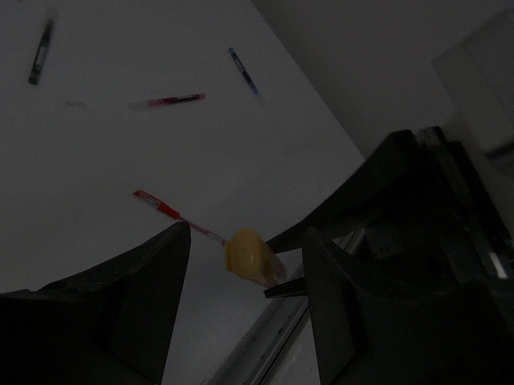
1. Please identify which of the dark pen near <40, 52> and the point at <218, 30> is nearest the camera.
the dark pen near <40, 52>
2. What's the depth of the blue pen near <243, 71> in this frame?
approximately 25.5 inches
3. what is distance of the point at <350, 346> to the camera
approximately 2.7 inches
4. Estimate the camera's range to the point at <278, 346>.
approximately 17.9 inches
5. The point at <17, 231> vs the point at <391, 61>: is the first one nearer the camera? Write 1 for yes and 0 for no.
1
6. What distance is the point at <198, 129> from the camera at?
approximately 20.5 inches
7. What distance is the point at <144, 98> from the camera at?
approximately 19.0 inches
